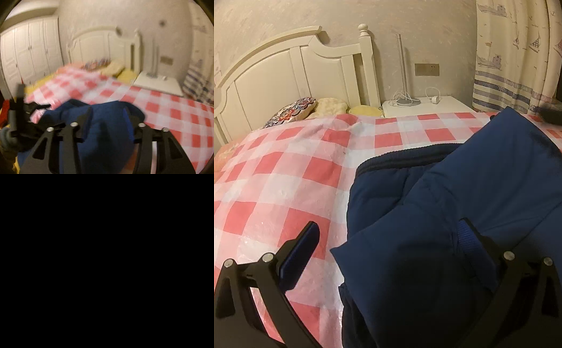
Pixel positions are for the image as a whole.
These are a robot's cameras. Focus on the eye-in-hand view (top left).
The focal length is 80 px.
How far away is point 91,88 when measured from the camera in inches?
17.72

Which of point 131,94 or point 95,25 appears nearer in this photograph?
point 131,94

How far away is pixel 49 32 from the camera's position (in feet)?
4.21

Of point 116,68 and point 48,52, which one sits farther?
point 48,52

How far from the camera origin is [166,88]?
648 millimetres

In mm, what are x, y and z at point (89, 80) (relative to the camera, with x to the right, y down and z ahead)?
(-109, -47, 483)

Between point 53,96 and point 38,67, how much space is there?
70.83 inches

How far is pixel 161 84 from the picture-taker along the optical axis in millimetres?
715

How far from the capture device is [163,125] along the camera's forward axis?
0.21 m

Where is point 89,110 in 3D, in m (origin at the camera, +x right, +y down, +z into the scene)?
(-0.026, 0.031, 0.109)

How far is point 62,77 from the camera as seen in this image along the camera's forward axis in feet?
1.72

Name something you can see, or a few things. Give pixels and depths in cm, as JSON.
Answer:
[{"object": "jacket", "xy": [107, 133], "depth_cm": 13.2}]

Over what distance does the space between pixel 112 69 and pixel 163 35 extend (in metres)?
0.79

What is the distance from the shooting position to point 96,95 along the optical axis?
41.4 centimetres

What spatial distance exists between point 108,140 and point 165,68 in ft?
3.55

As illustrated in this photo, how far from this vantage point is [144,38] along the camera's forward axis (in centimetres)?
81.4

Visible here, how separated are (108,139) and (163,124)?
220 mm

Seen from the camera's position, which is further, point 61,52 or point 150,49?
point 61,52
